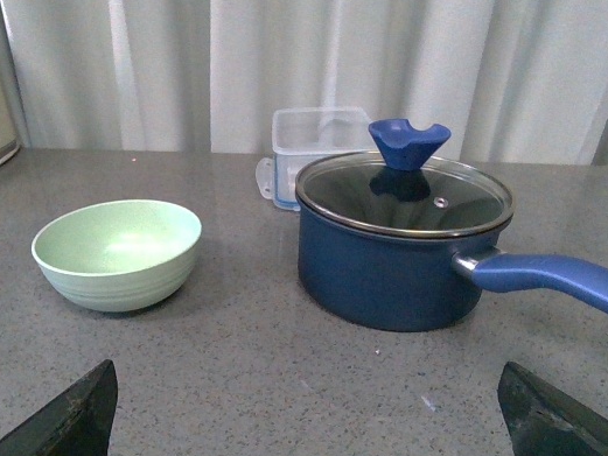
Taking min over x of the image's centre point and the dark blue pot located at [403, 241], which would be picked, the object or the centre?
The centre.
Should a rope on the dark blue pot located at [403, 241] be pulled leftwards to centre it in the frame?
Yes.
